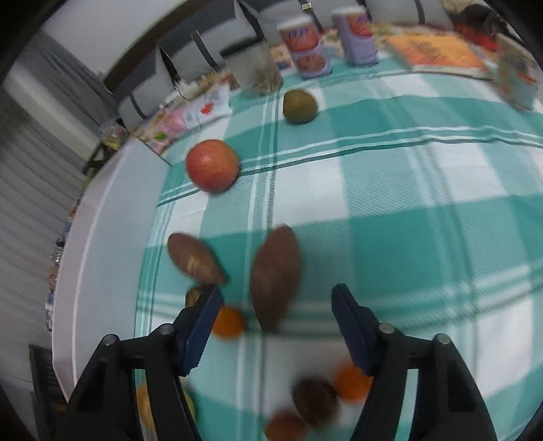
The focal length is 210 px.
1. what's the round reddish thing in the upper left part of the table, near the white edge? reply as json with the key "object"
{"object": "apple"}
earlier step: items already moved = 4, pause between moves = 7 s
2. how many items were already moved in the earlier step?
4 items
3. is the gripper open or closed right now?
it's open, with a wide gap between the two black fingers.
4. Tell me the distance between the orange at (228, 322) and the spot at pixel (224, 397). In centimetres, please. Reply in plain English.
Close to 8.4 centimetres.
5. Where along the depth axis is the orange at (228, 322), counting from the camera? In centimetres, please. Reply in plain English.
Around 16.3 centimetres.
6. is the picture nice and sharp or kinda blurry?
it's kinda blurry, with soft edges on most things on the table.
